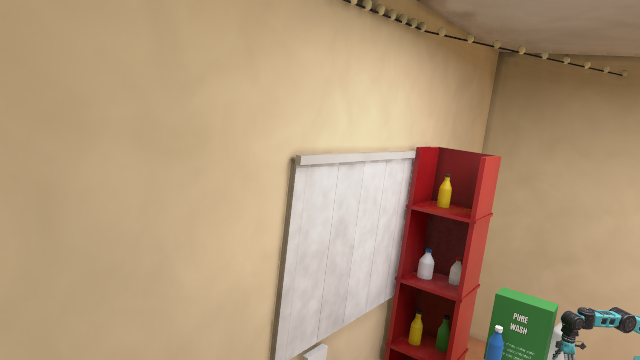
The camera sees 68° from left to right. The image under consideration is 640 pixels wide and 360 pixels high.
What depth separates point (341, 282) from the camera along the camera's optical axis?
8.396 ft

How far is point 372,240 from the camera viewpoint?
109.36 inches

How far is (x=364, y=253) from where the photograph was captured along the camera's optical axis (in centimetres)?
272.3

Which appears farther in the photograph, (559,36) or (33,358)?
(559,36)

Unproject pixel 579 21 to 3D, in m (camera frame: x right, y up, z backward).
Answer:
(1.526, 0.932, -2.769)

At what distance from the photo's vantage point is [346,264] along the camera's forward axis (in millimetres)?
2567

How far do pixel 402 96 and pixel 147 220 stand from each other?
1.798 meters

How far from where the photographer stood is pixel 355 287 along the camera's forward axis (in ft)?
8.892

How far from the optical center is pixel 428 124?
3.227 metres

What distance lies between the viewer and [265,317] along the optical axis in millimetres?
2098

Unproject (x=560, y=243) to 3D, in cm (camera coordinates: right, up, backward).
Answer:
(208.5, -55.0, -408.3)

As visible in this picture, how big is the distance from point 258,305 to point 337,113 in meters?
0.959

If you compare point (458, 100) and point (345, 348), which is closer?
point (345, 348)

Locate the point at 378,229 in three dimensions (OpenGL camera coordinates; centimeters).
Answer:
(35.0, -29.6, -281.7)

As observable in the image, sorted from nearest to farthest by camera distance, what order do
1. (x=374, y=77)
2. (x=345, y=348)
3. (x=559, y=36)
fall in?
(x=374, y=77) → (x=345, y=348) → (x=559, y=36)

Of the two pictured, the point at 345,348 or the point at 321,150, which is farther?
the point at 345,348

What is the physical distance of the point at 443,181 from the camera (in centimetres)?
325.8

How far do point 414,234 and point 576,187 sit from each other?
5.770 ft

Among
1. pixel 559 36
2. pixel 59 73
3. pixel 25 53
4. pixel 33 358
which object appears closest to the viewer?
pixel 25 53

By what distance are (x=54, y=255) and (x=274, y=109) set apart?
0.950 meters

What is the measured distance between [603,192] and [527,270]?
0.928m

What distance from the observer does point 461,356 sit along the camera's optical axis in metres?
3.148

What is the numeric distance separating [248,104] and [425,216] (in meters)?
1.905
